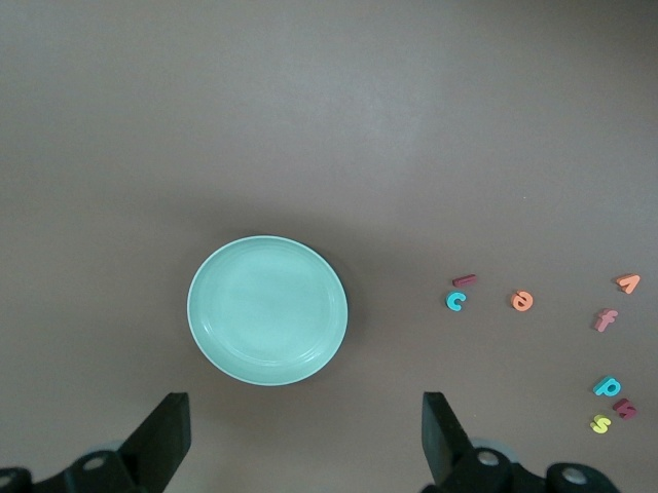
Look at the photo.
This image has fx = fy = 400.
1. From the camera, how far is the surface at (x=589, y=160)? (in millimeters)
473 millimeters
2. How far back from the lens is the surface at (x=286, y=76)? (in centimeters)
45.1 centimeters
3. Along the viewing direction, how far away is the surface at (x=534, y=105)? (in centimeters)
45.8 centimeters
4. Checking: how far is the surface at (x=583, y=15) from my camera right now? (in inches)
17.2 inches
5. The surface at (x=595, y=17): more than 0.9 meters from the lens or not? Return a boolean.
false
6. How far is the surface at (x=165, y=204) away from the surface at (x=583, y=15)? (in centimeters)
52.5 centimeters
